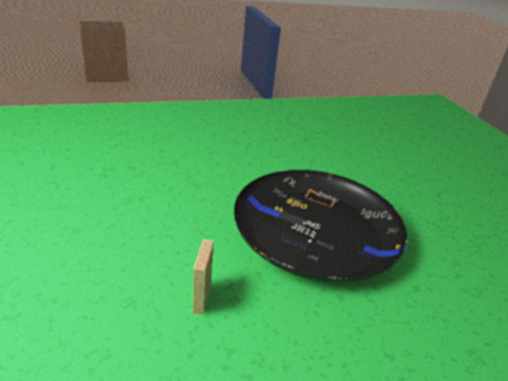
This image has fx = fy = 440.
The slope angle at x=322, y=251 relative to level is 0°.
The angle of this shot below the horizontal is 34°.
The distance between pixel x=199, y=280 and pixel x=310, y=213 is 20.6 centimetres.
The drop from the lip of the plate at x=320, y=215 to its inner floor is 2.1 centimetres.
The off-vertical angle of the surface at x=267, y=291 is 90°.
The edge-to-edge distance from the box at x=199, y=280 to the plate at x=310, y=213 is 5.0 centimetres.
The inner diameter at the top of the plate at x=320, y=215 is 19.6 centimetres.
